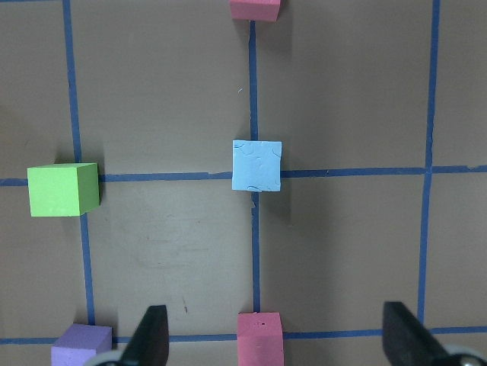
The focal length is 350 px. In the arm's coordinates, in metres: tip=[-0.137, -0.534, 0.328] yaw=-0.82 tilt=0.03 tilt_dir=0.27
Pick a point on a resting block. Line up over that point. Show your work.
Resting block: pixel (63, 190)
Spot straight below the gripper: (252, 205)
Offset right in the picture ≈ -0.232 m
Offset up in the picture ≈ 0.033 m
Picture right, in the arm's axes = (cos(yaw), sin(yaw)) = (cos(-0.82), sin(-0.82)) = (0.682, -0.731)
Picture up, in the arm's axes = (-sin(yaw), cos(yaw)) = (0.731, 0.682)
Move = offset right × picture right + offset up × picture up = -0.232 × (0.682, -0.731) + 0.033 × (0.731, 0.682) = (-0.134, 0.192) m
Goal = tip + move = (-0.137, -0.534) + (-0.134, 0.192) = (-0.271, -0.342) m
Distance to move = √((-0.134)² + 0.192²) = 0.234 m
Already lined up (within 0.02 m)? 0.234 ≥ 0.02, so no
